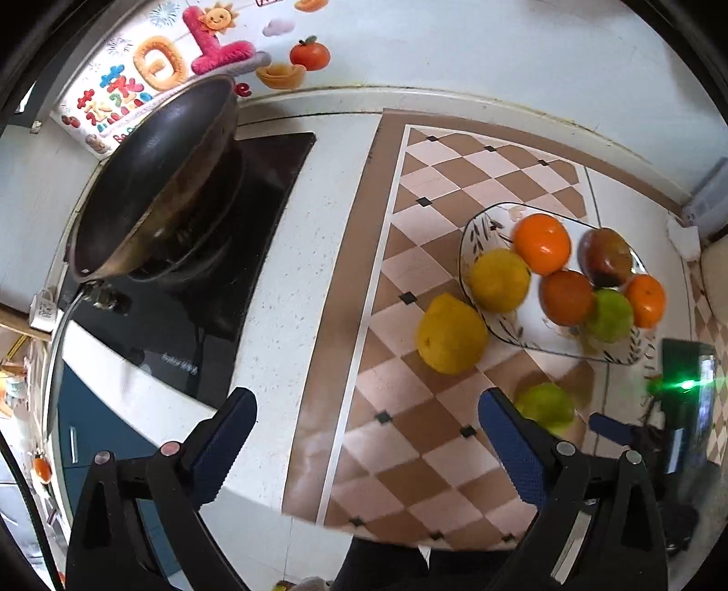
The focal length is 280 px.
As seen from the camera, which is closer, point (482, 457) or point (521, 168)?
point (482, 457)

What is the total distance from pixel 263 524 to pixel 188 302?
1143 millimetres

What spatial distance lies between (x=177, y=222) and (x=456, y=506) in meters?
0.39

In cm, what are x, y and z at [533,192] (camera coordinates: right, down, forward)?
(21.8, -15.2, 29.2)

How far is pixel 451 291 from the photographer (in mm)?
274

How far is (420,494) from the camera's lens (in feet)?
0.74

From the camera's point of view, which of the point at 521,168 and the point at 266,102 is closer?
the point at 521,168

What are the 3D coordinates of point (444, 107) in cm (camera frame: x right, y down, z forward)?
(11.7, -30.1, 32.5)

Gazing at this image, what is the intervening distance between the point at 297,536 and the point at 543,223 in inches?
51.91

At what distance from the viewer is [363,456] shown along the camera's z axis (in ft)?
0.80

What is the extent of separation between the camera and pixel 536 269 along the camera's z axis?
234mm

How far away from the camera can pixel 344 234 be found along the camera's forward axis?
0.31 m

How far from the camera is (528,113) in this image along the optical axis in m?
0.28

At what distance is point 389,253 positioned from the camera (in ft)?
0.96

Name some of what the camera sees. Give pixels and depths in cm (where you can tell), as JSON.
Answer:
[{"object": "loose yellow citrus", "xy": [451, 334], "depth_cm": 20.6}, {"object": "dark cooktop", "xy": [205, 273], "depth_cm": 31.6}, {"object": "black wok", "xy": [150, 182], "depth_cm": 30.5}, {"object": "glass fruit plate", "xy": [473, 227]}]

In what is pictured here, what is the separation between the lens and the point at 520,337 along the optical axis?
0.760ft

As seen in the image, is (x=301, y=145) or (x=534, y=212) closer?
(x=534, y=212)

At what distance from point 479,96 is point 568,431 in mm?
451
